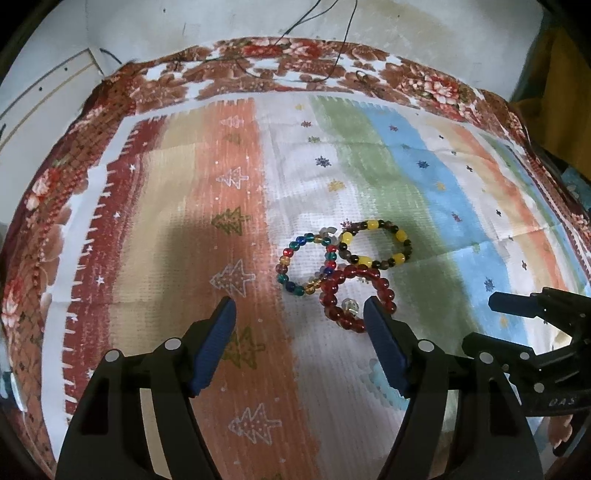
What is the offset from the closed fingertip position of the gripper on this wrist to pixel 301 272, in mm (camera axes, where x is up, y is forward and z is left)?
(8, 89, -2)

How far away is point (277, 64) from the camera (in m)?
0.510

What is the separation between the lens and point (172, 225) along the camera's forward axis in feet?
0.755

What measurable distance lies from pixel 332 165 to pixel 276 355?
255 millimetres

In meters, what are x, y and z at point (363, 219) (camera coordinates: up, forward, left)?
(0.030, 0.264, -0.077)

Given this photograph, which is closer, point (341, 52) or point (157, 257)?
point (157, 257)

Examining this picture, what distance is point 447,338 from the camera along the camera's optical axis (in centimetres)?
19.2

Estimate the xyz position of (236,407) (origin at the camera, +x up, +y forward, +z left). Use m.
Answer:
(-0.132, 0.144, 0.051)

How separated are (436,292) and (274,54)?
0.784 metres

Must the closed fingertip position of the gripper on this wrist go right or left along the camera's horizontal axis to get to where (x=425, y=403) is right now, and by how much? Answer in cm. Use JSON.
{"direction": "right", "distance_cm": 3.6}

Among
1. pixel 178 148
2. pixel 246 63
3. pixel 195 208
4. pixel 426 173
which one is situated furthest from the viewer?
pixel 246 63

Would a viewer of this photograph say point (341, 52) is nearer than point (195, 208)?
No

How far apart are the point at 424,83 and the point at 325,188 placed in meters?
0.738

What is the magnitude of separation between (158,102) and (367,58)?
0.692 meters

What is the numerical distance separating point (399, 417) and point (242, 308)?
18.1 cm

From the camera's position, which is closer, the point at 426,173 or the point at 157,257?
the point at 157,257

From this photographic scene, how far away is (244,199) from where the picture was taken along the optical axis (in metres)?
0.258

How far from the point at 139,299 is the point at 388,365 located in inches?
8.73

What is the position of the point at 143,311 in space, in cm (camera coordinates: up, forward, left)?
(-6.6, 17.6, 15.2)

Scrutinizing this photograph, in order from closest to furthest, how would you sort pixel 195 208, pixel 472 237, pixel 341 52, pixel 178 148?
pixel 195 208, pixel 472 237, pixel 178 148, pixel 341 52

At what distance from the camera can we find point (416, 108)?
1.671ft

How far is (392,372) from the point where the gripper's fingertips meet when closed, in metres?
0.070

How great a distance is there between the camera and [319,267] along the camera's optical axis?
0.735ft

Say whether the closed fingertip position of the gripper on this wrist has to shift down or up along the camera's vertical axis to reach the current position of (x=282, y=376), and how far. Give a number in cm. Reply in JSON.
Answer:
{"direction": "down", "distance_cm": 7.4}

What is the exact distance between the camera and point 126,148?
0.985 feet

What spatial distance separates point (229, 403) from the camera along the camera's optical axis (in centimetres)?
14.5

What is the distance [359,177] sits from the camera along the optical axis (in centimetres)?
30.2
